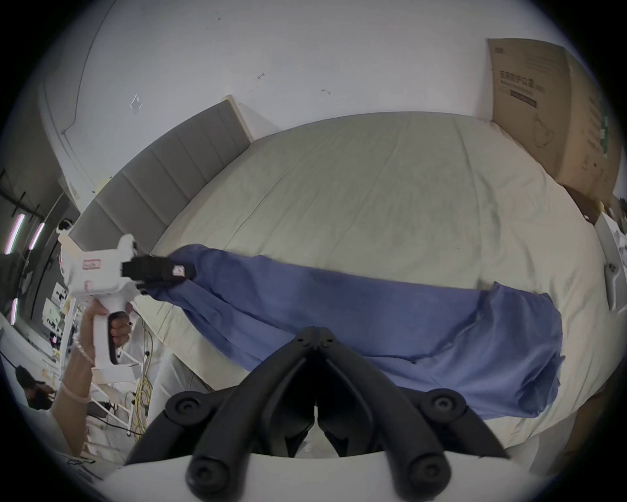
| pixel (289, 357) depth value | 73mm |
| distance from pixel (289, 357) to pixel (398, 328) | 161mm |
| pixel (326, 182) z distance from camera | 428mm |
